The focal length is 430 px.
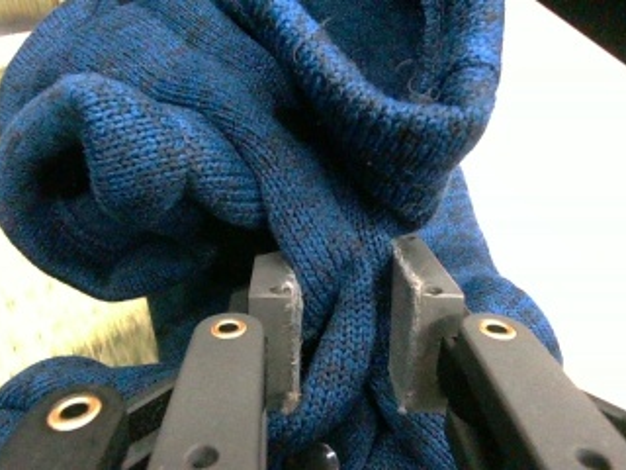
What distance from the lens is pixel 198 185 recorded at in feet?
0.27

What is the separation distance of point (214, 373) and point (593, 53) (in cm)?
71.8

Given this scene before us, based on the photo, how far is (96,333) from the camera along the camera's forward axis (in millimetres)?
251

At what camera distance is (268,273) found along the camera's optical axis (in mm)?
86

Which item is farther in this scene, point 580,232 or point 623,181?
point 623,181

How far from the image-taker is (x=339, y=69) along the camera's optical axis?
0.08 meters

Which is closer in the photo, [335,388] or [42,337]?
[335,388]

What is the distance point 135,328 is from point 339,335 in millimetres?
207

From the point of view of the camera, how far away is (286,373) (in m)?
0.08

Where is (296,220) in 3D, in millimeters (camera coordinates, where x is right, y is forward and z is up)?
(-4, 89, 3)

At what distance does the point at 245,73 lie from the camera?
91 mm

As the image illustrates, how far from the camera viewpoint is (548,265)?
1.191 feet

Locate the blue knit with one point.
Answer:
(178, 167)

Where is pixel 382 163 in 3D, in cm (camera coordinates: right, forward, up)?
(1.4, 8.8, 1.5)

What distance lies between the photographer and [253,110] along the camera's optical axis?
88mm

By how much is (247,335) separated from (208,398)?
0.048ft

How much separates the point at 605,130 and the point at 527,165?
0.495 ft

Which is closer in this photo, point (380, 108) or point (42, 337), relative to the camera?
point (380, 108)
